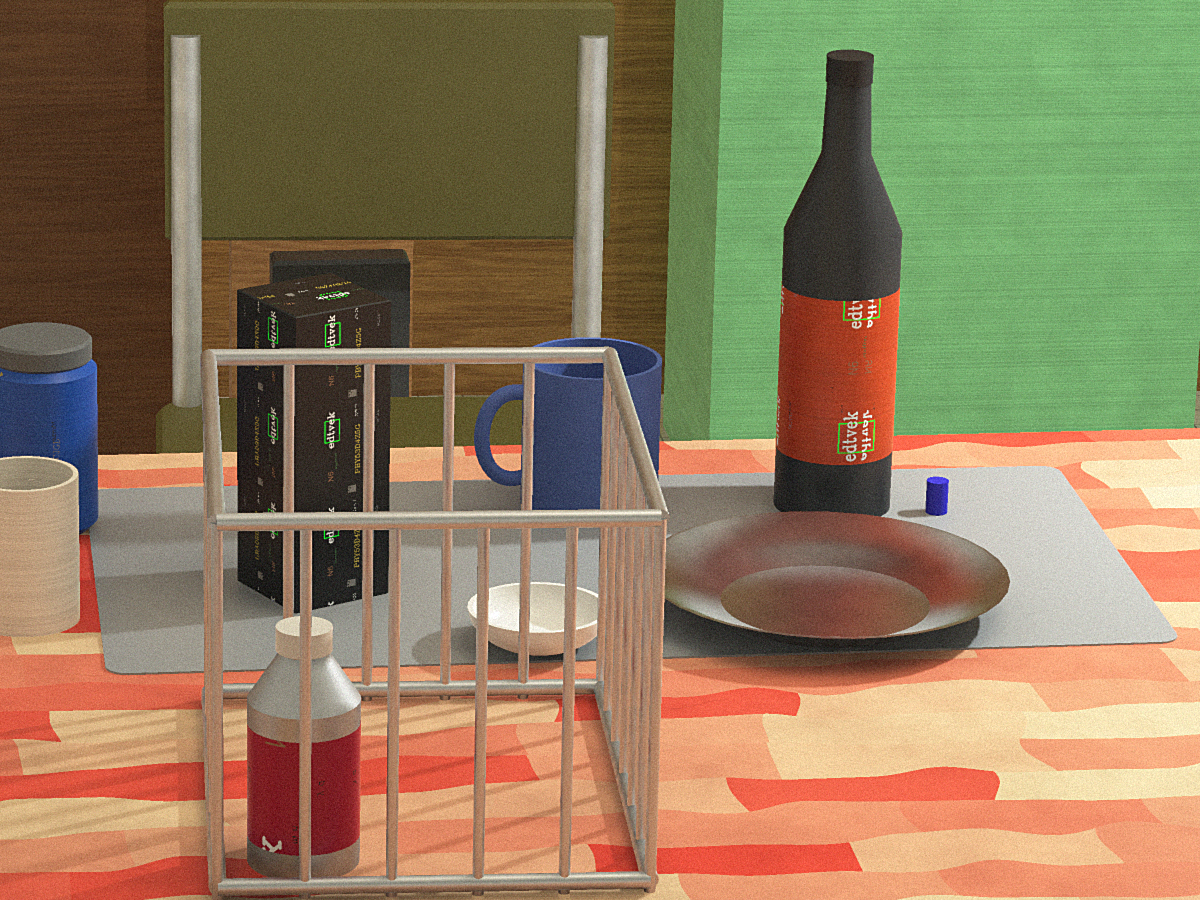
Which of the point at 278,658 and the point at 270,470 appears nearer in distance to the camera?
the point at 278,658

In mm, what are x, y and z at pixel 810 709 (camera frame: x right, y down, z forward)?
(122, 151, 2734)

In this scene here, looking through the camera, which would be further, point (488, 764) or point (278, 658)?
point (488, 764)

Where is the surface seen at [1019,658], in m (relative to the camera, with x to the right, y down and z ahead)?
(0.251, 0.125, 2.819)

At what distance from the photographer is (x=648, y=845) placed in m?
2.474

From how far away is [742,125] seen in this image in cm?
543.1

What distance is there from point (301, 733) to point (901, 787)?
1.238ft

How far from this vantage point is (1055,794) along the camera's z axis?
262.2cm

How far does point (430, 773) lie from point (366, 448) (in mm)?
192

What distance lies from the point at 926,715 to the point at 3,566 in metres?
0.556

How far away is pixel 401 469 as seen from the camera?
3.121m

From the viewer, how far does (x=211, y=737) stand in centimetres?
243.3

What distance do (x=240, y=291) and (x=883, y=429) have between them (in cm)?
44.8

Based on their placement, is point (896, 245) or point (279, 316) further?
point (896, 245)

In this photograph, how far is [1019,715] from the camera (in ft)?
8.966

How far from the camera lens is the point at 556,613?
2.845 metres

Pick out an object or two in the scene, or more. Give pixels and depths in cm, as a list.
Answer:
- bottle (283, 760): 246.5 cm
- box (316, 433): 282.9 cm

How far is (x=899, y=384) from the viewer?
5562 mm
